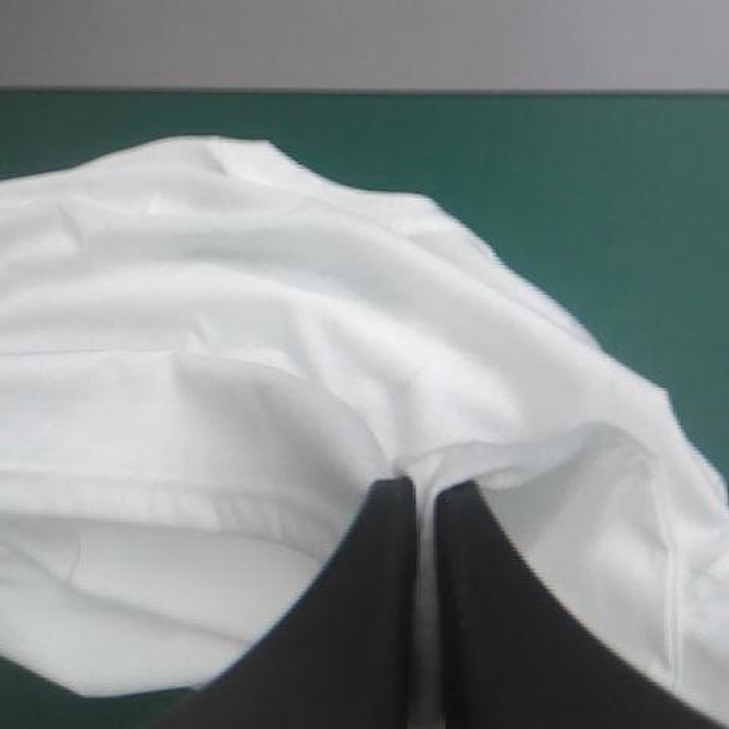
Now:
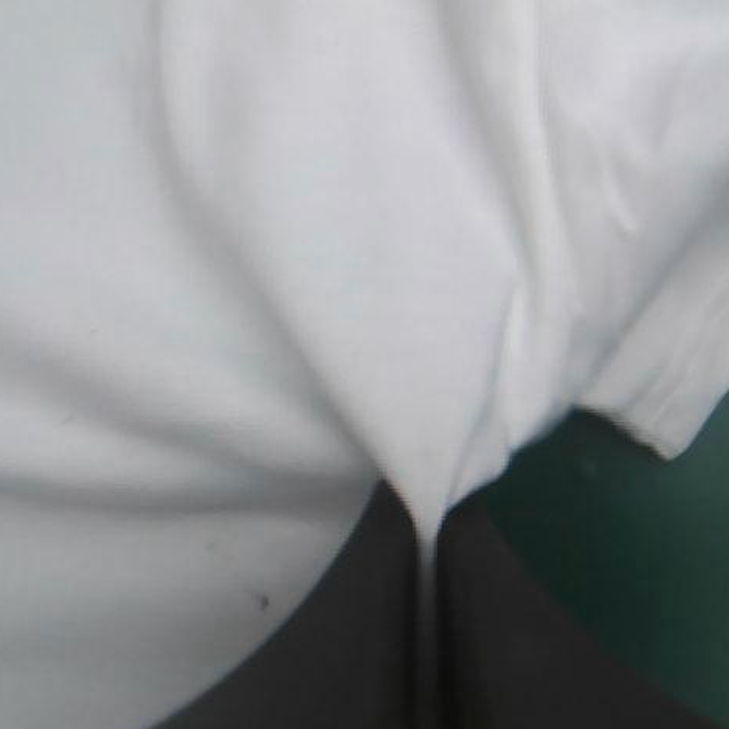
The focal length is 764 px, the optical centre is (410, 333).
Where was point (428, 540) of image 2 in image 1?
on the gripper
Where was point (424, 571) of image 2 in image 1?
on the gripper
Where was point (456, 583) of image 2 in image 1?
on the gripper
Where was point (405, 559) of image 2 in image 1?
on the gripper
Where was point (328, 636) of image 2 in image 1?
on the gripper
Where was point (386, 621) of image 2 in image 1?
on the gripper
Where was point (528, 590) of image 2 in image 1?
on the gripper
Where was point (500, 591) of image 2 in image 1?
on the gripper
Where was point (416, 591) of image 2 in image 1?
on the gripper
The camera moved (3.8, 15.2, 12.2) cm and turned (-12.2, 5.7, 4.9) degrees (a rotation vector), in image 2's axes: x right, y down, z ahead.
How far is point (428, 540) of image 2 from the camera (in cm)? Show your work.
Match in image 1: it moves with the camera, so can't triangulate
Depth ≈ 10.1 cm
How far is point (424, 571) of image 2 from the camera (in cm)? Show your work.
Match in image 1: it moves with the camera, so can't triangulate
Depth ≈ 10.3 cm
